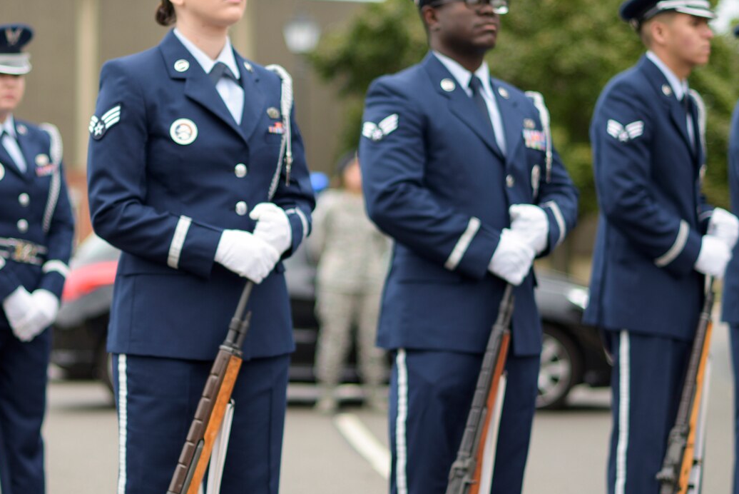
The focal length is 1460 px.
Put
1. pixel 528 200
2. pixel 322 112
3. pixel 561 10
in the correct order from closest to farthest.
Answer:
pixel 528 200, pixel 561 10, pixel 322 112

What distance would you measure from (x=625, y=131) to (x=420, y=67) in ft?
3.36

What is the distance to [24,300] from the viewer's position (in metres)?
5.83

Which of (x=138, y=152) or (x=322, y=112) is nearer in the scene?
(x=138, y=152)

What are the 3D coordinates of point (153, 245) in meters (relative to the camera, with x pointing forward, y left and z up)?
(4.00, 0.60, 0.01)

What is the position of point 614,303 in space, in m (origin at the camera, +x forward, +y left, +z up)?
(5.72, -0.95, -0.22)

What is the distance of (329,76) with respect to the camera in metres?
35.7

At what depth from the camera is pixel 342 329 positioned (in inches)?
464

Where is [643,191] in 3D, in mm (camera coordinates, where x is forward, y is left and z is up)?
(5603, -1035, 207)

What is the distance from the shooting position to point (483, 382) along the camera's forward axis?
468 centimetres

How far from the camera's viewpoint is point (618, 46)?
3106 centimetres

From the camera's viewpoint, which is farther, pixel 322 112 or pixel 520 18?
pixel 322 112

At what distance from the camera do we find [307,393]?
1400 centimetres

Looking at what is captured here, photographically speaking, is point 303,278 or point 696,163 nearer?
point 696,163

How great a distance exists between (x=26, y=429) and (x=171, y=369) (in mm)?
2234

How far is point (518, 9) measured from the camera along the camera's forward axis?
31588 millimetres

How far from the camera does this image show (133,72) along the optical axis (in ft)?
13.5

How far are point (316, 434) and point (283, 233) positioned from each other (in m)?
6.82

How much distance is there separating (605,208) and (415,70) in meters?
1.14

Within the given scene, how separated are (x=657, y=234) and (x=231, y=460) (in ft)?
7.04

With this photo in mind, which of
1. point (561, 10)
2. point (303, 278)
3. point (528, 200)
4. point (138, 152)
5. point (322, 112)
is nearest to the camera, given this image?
point (138, 152)

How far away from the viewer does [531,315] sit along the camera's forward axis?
5.01 m

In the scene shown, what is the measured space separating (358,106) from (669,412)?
96.8ft
